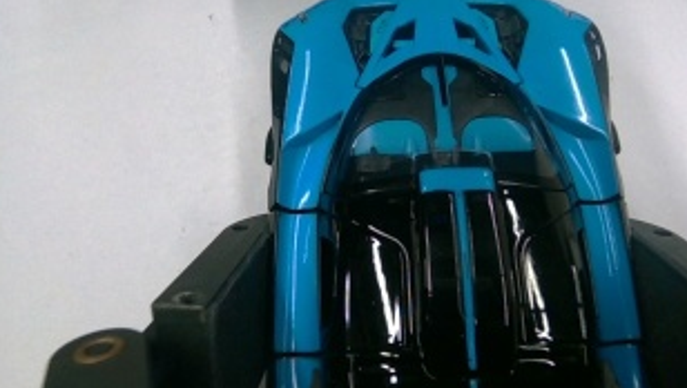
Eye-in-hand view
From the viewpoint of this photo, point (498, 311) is 6.3 cm away.
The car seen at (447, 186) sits 6.8 cm from the camera.
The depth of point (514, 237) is 6.8 cm.
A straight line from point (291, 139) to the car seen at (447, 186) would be 3.4 cm long.
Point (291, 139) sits 9.1 cm from the camera.
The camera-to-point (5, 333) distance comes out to 11.1 cm.
